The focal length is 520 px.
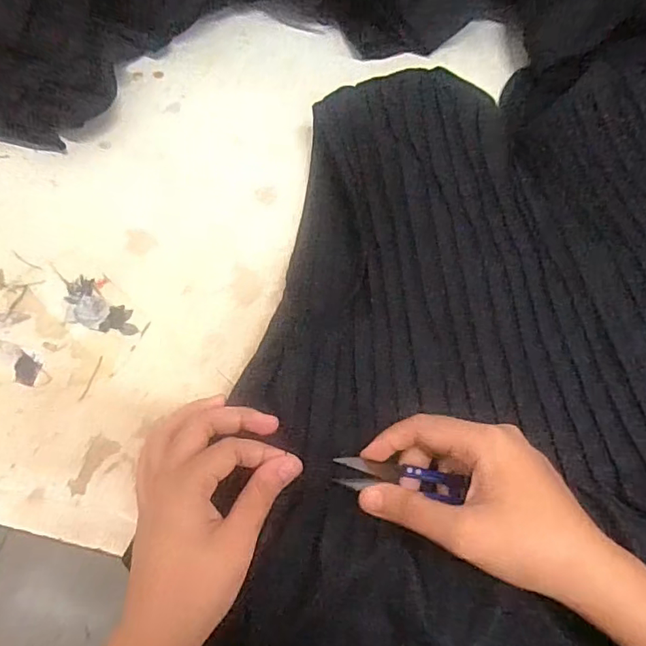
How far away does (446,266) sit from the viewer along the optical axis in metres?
0.37

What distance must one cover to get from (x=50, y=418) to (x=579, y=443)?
32.6 centimetres

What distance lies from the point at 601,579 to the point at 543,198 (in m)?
0.27

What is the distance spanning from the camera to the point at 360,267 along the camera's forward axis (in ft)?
1.24

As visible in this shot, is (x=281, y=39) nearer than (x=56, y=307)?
No

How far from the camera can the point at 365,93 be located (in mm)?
412

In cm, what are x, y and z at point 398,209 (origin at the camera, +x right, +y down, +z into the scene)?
(5.5, -8.3, 38.9)

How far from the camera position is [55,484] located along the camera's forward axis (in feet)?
0.97

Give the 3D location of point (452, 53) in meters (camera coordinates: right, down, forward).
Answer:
(0.125, -0.260, 0.516)

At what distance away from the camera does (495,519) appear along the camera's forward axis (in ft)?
0.81

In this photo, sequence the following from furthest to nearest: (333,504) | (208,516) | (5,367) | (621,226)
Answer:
1. (621,226)
2. (5,367)
3. (333,504)
4. (208,516)

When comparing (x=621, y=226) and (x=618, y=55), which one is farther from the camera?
(x=618, y=55)

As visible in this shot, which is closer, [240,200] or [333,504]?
[333,504]

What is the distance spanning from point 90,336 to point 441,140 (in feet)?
0.96

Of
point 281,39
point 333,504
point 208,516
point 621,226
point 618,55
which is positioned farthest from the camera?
point 281,39

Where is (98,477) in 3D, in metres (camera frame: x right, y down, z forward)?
(-0.132, 0.091, 0.302)

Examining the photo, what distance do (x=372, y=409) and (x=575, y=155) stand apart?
0.26m

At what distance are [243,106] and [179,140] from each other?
7.2 centimetres

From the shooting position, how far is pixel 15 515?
0.938 ft

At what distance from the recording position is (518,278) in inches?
14.46

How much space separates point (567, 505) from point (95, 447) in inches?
10.32

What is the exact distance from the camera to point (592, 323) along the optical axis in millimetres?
357

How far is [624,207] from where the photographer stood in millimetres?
389
